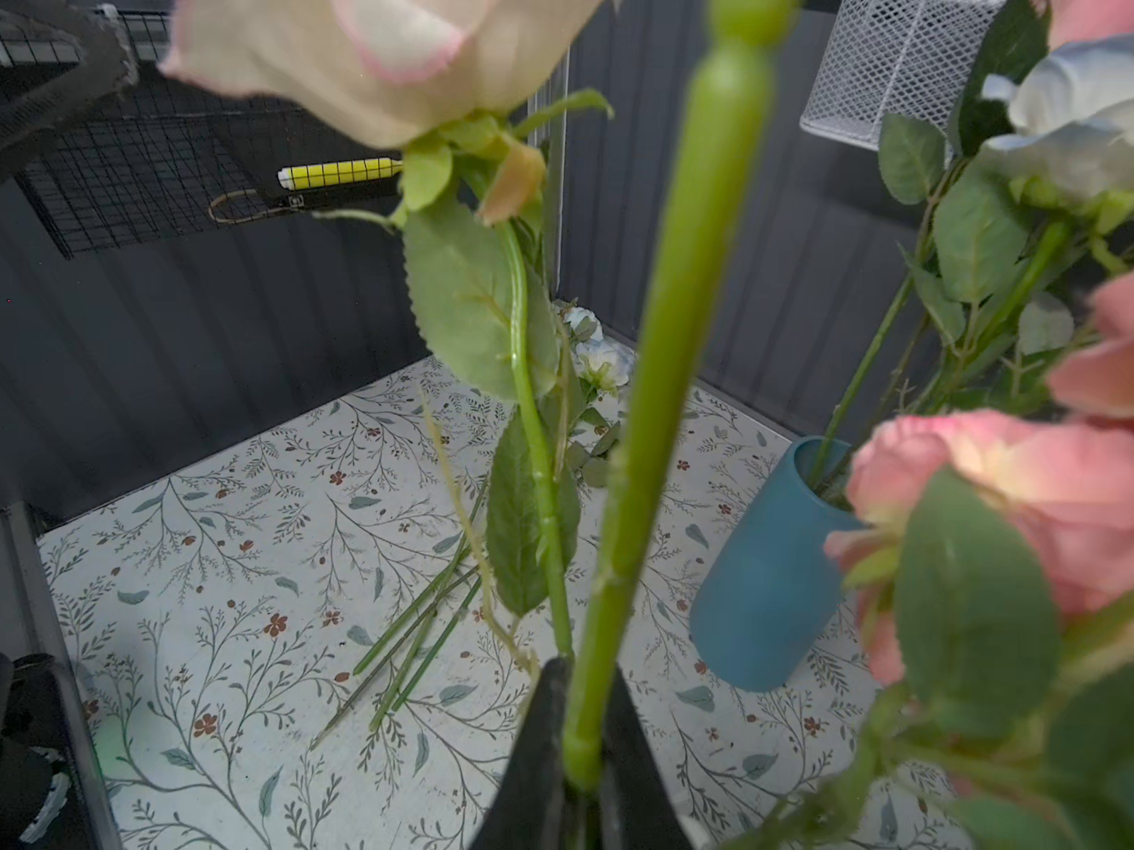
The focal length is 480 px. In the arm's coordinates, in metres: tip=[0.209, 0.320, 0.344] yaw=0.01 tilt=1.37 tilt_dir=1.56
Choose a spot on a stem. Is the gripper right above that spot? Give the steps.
Stem: pixel (525, 414)
Spot straight below the gripper: (578, 686)
Offset right in the image: about -0.015 m
Offset up in the image: about 0.045 m
Image right, in the arm's axes = (cos(yaw), sin(yaw)) = (cos(0.01), sin(0.01)) = (1.000, 0.010)
Image up, in the arm's axes = (-sin(yaw), cos(yaw)) = (-0.010, 1.000)
Move = offset right * image right + offset up * image up = -0.015 * (1.000, 0.010) + 0.045 * (-0.010, 1.000) = (-0.015, 0.045) m
Target = tip + move = (0.209, 0.320) + (-0.015, 0.045) = (0.194, 0.365) m
Length of the move = sqrt((-0.015)^2 + 0.045^2) = 0.047 m
Lined up (within 0.02 m)? 0.047 >= 0.02, so no
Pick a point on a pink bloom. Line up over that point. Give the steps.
Pink bloom: pixel (1111, 506)
Spot straight below the gripper: (578, 686)
Offset right in the image: about 0.077 m
Offset up in the image: about 0.005 m
Image right, in the arm's axes = (cos(yaw), sin(yaw)) = (cos(0.01), sin(0.01)) = (1.000, 0.010)
Image up, in the arm's axes = (-sin(yaw), cos(yaw)) = (-0.010, 1.000)
Move = offset right * image right + offset up * image up = 0.077 * (1.000, 0.010) + 0.005 * (-0.010, 1.000) = (0.077, 0.006) m
Target = tip + move = (0.209, 0.320) + (0.077, 0.006) = (0.286, 0.326) m
Length of the move = sqrt(0.077^2 + 0.006^2) = 0.077 m
Lined up before moving (within 0.02 m)? 0.077 >= 0.02, so no
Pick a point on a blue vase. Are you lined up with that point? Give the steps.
Blue vase: pixel (766, 600)
Spot straight below the gripper: (578, 686)
Offset right in the image: about 0.152 m
Offset up in the image: about 0.148 m
Image right, in the arm's axes = (cos(yaw), sin(yaw)) = (cos(0.01), sin(0.01)) = (1.000, 0.010)
Image up, in the arm's axes = (-sin(yaw), cos(yaw)) = (-0.010, 1.000)
Move = offset right * image right + offset up * image up = 0.152 * (1.000, 0.010) + 0.148 * (-0.010, 1.000) = (0.151, 0.150) m
Target = tip + move = (0.209, 0.320) + (0.151, 0.150) = (0.360, 0.470) m
Length of the move = sqrt(0.151^2 + 0.150^2) = 0.213 m
Lined up (within 0.02 m)? 0.213 >= 0.02, so no
